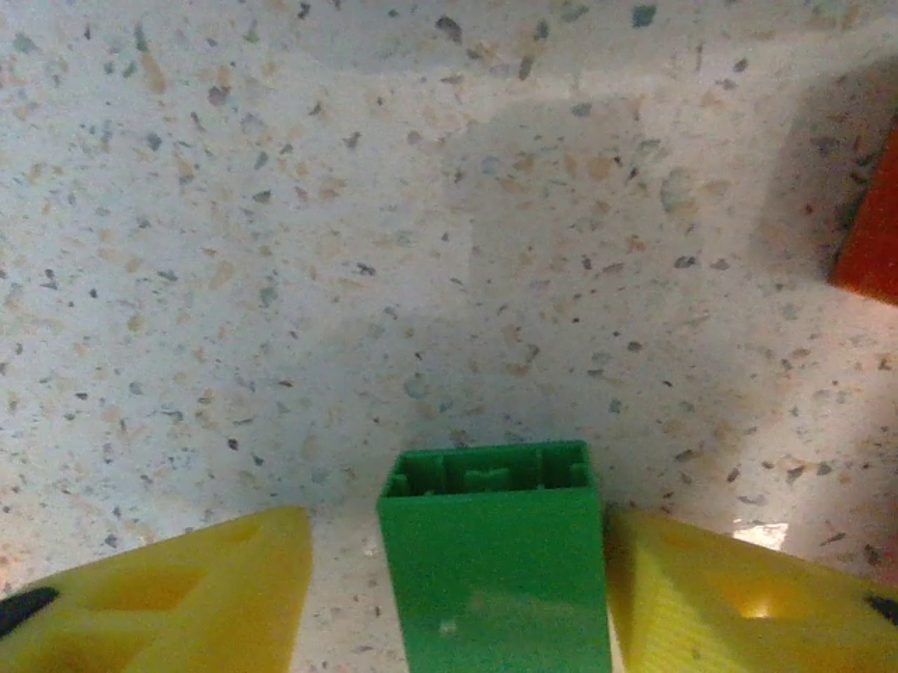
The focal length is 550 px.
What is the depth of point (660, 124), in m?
0.074
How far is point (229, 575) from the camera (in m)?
0.067
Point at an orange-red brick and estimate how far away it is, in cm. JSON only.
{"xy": [873, 223], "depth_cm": 6.9}
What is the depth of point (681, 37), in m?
0.071
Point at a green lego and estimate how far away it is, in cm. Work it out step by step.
Pixel: (491, 574)
Endpoints: (388, 569), (604, 555)
Size in pixels = sqrt((604 - 388)**2 + (569 - 555)**2) = 216 px
Physical size ~ 3.1 cm
Distance = focal length * physical size / size in pixels = 550 * 3.1 / 216 = 7.9 cm
